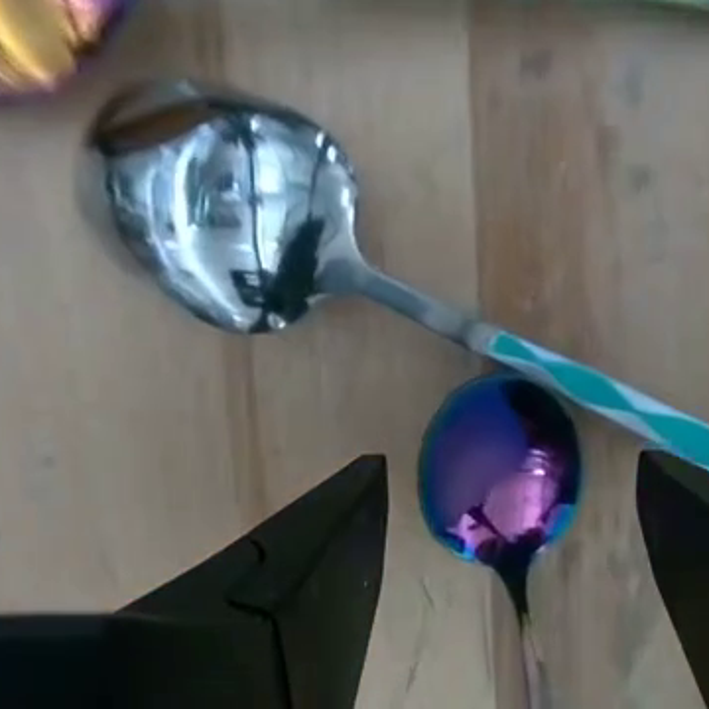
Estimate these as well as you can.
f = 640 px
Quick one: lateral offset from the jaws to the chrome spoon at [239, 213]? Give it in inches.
About 1.8 inches left, I think.
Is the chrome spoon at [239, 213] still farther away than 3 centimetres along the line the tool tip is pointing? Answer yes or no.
no
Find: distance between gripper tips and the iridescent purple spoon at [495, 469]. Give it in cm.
About 0.5 centimetres from the iridescent purple spoon at [495, 469].
